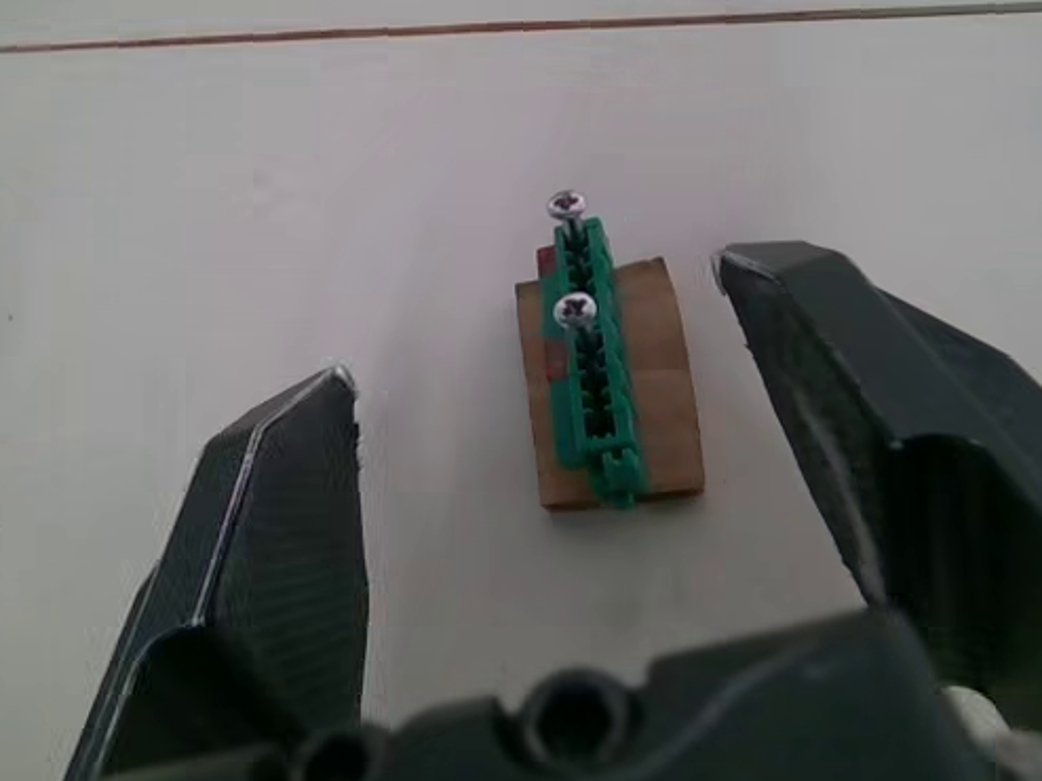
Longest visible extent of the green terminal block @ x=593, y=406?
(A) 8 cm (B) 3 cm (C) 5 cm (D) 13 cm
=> (C)
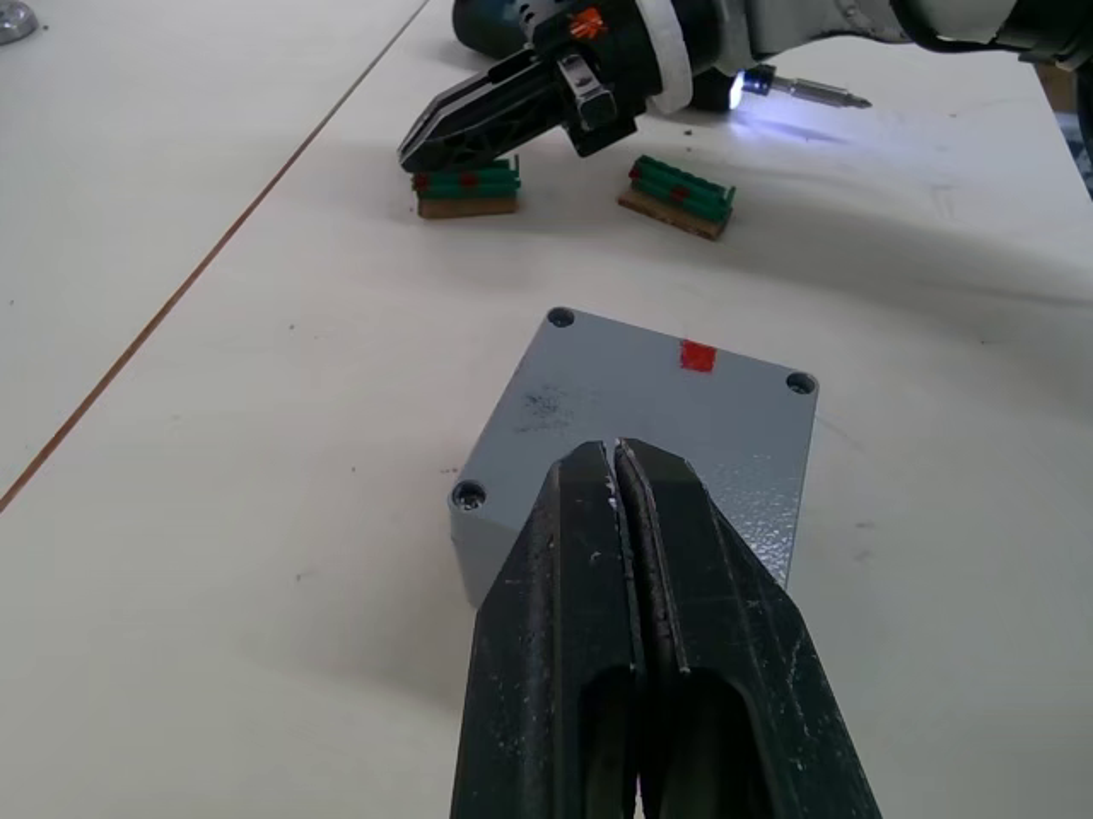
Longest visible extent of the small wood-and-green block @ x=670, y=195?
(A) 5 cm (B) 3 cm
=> (A)
